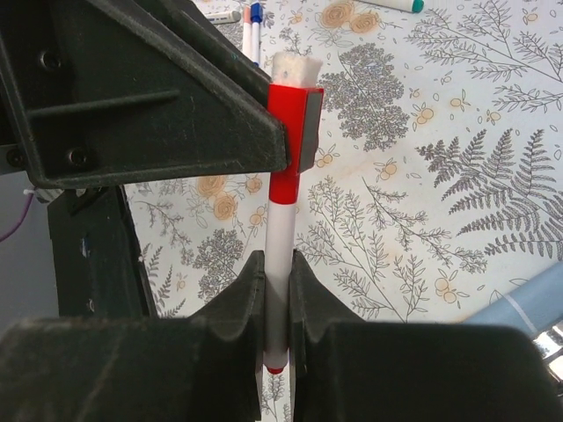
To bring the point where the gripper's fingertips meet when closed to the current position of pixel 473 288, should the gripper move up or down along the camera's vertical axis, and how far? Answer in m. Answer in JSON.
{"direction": "down", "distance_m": 0.033}

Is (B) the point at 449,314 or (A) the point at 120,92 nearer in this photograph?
(A) the point at 120,92

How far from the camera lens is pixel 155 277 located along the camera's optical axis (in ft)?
1.220

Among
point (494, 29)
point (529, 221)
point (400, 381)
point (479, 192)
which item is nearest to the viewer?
point (400, 381)

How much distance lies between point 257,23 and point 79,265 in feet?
1.249

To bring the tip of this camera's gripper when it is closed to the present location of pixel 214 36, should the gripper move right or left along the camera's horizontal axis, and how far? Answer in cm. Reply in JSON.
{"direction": "left", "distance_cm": 2.0}

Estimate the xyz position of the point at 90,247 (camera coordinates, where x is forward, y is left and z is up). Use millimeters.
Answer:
(436, 244, -41)

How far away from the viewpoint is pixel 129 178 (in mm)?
106

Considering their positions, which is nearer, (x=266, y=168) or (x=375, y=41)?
(x=266, y=168)

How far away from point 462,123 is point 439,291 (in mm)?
142

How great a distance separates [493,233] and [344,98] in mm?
187

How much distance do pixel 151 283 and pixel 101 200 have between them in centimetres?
16.5

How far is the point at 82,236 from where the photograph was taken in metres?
0.452

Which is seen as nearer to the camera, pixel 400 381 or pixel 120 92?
pixel 400 381

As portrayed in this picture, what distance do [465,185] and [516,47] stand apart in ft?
0.432

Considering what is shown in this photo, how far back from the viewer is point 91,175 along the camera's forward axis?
110 mm

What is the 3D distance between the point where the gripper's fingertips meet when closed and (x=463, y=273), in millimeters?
167

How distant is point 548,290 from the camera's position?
0.217 metres

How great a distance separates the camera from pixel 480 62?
29.8cm

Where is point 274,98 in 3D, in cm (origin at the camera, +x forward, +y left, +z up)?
(9.1, 0.2, 3.1)

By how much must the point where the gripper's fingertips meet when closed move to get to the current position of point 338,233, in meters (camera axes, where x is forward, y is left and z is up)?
(0.151, -0.050, 0.003)

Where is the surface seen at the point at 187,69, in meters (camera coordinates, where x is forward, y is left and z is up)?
(0.091, 0.025, 0.038)

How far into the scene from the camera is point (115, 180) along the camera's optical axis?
10.8 centimetres

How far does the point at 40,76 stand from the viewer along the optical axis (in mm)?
103

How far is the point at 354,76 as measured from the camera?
1.149 feet

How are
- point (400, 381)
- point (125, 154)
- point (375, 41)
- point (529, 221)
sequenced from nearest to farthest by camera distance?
point (400, 381), point (125, 154), point (529, 221), point (375, 41)

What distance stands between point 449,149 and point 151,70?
25.6 cm
